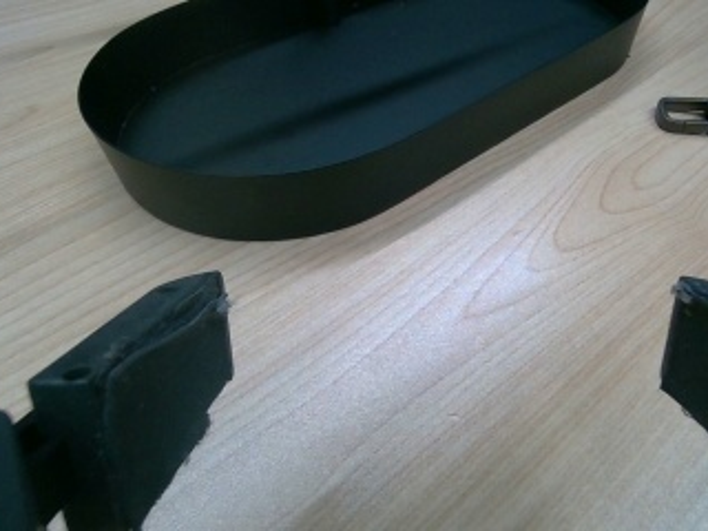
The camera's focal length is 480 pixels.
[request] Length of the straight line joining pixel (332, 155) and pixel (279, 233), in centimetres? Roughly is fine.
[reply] Somewhere around 5 centimetres.
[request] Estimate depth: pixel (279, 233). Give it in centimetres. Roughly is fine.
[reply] I'd estimate 18 centimetres.
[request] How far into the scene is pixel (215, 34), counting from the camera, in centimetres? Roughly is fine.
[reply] 25 centimetres.
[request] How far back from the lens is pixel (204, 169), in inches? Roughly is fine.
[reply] 8 inches, roughly.
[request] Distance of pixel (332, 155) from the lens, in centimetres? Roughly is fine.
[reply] That's 21 centimetres.
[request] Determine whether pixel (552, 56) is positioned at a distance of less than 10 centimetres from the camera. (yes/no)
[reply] No
